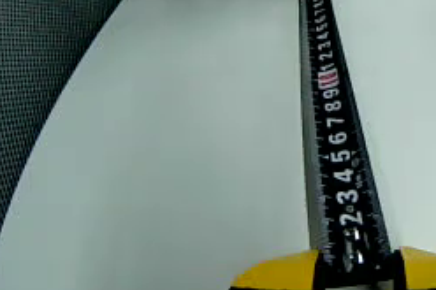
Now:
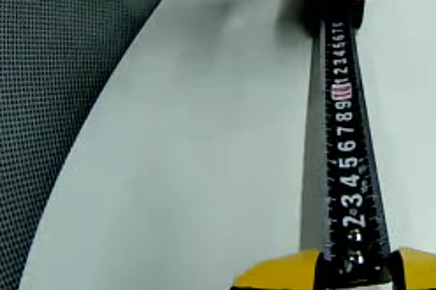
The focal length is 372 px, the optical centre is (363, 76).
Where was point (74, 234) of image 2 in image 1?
[76, 139]
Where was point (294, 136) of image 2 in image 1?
[279, 41]
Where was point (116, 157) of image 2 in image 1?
[118, 74]
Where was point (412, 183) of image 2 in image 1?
[383, 67]
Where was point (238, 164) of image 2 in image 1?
[230, 64]
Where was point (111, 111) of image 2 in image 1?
[112, 44]
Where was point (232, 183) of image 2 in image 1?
[225, 78]
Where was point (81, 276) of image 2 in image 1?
[80, 171]
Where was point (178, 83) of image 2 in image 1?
[174, 16]
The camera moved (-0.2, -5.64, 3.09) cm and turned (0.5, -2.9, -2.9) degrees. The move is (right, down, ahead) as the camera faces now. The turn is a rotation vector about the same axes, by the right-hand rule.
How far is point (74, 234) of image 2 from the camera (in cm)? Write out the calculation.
In image 1: (76, 139)
Lens distortion: too large to triangulate
Depth by eye ≈ 14.3 cm
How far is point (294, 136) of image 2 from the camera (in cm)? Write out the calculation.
In image 1: (279, 41)
Lens distortion: small
Corrected for the turn = (279, 41) rotated by (-0.5, 2.9, 2.9) degrees = (300, 41)
Parallax in y = 41 - 136 = -95 px
Pixels from centre = 41 - 76 = -35 px
Depth = (focal length · move down - pixels from centre · move ahead) / parallax = (372 · (-5.64) - (-35) · 3.09) / (-95) = (-2098.08 - (-108.15)) / (-95) = -1989.93 / (-95) = 20.9 cm
